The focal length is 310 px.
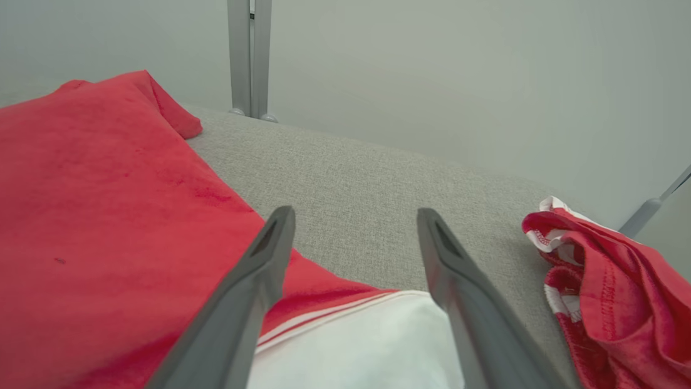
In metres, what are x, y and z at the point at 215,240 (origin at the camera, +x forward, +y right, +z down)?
(0.184, -0.077, 0.028)

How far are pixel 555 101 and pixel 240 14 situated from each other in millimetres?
626

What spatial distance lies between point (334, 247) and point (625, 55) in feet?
2.235

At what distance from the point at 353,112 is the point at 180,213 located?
50.6cm

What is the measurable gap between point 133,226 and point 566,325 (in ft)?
0.887

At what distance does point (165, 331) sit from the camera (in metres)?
0.134

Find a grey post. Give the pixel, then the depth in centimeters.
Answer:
(250, 41), 58.3 centimeters

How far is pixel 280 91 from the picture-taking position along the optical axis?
0.636m

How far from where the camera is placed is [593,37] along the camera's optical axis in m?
0.533

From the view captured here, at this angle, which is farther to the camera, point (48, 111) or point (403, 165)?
point (403, 165)

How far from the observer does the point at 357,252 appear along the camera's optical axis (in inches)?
8.64

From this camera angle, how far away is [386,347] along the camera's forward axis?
0.445 ft

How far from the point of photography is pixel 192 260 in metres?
0.167

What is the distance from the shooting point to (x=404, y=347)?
13.8 cm

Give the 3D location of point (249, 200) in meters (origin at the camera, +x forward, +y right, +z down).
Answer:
(0.238, -0.074, 0.005)

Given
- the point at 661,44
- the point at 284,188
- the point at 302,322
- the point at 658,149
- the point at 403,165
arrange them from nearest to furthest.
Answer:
the point at 302,322
the point at 284,188
the point at 403,165
the point at 661,44
the point at 658,149

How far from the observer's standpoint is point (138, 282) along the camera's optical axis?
148 mm

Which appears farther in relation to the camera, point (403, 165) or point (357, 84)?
point (357, 84)
